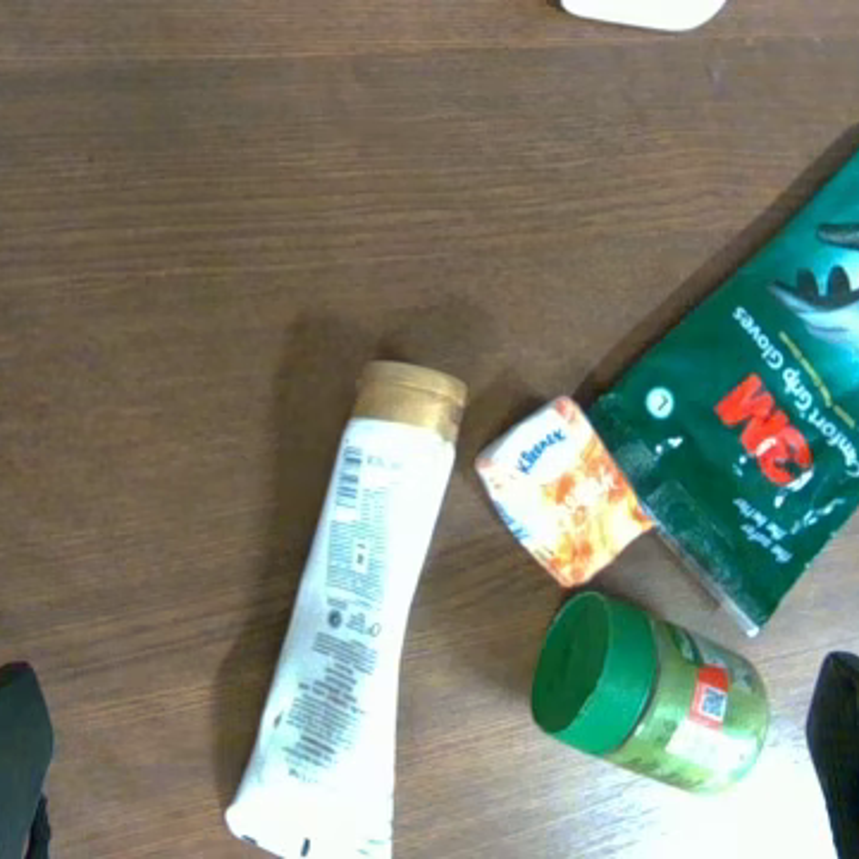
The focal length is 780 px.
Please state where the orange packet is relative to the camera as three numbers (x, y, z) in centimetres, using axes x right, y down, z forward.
(5.6, 2.5, 35.3)
